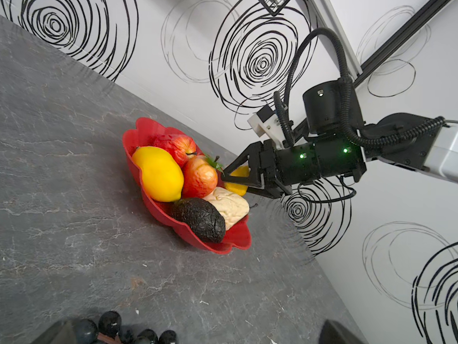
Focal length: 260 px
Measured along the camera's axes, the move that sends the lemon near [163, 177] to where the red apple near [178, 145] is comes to 1.7 centimetres right, 4.8 centimetres up and 4.8 centimetres forward.
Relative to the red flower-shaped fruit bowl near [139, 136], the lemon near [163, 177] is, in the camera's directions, 4.1 centimetres right, 5.9 centimetres down and 4.3 centimetres back.
